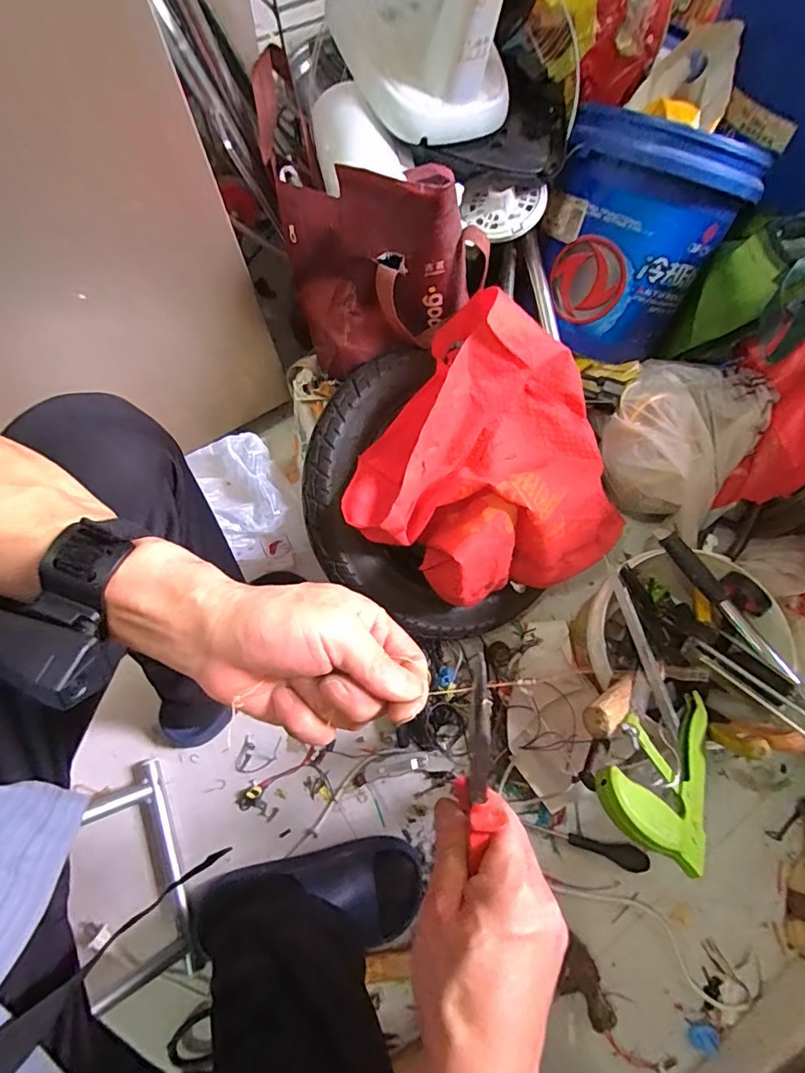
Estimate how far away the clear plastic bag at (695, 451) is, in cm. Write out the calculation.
Edges: (727, 368), (635, 519)
Actual span ≈ 26.1 cm
Span in pixels = √((727 - 635)² + (519 - 368)²) = 177 px
Focal length ≈ 490 px
Distance = focal length · actual span / span in pixels = 490 · 26.1 / 177 = 72.3 cm
